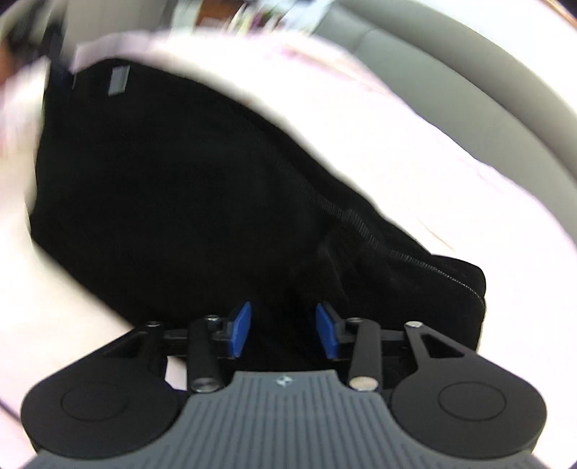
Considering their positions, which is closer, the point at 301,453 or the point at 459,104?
the point at 301,453

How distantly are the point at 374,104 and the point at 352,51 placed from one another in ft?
1.667

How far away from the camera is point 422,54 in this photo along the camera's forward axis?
75.3cm

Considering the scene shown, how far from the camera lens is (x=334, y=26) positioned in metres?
0.956

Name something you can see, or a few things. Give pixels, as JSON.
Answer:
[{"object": "pants", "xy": [180, 198]}]

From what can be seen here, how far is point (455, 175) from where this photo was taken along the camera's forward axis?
508mm

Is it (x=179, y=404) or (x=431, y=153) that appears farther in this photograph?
(x=431, y=153)

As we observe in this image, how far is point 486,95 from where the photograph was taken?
2.100 feet

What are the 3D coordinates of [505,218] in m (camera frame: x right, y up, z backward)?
(0.493, 0.056, -0.455)

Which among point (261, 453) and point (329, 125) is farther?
point (329, 125)

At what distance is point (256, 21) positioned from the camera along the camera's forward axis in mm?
1245

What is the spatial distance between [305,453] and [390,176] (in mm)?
442

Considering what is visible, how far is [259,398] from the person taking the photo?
0.051 metres

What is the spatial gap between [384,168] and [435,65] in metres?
0.733

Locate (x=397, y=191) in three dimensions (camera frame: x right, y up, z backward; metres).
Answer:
(0.175, 0.082, -0.395)

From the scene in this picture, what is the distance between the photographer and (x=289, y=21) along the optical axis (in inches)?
48.77

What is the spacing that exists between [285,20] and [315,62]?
0.971 meters

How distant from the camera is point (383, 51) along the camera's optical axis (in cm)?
84.2
